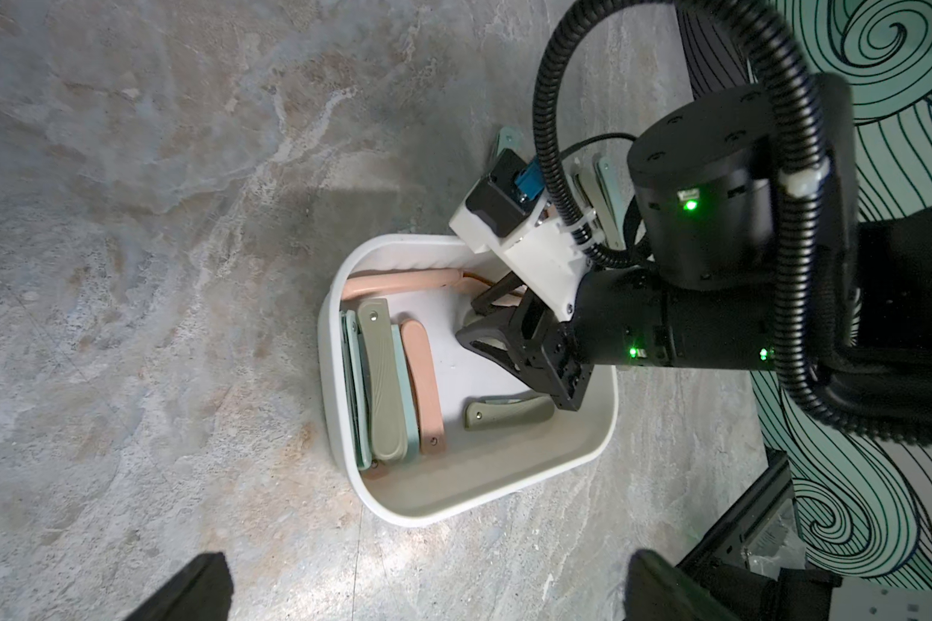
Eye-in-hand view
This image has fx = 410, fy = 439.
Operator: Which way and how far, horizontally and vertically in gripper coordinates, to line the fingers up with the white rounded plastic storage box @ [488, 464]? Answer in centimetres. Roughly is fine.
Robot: 5 cm to the right, 13 cm down
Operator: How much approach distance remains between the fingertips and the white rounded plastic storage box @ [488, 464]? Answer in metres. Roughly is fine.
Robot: 0.17 m
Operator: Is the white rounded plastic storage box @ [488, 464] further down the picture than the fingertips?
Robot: no
